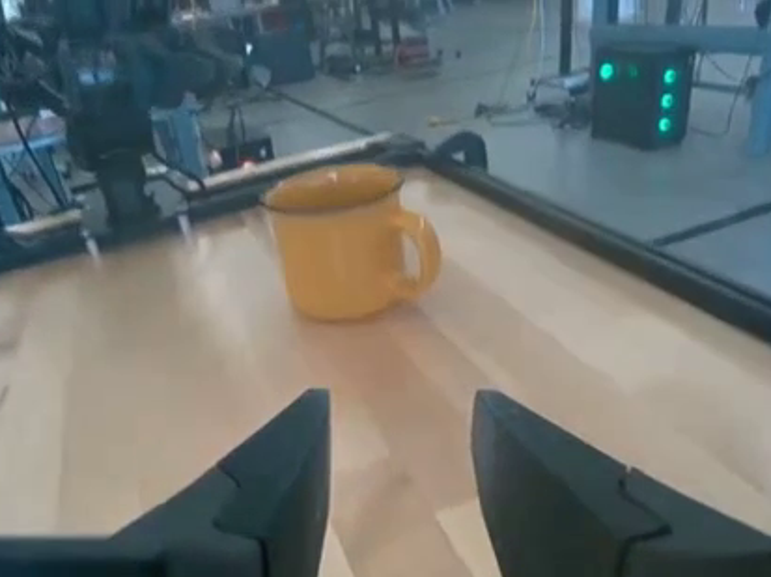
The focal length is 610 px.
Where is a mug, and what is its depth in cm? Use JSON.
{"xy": [342, 223], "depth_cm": 42.2}
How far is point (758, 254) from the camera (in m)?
2.244
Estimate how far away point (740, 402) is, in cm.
32.8
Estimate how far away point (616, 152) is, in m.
3.473
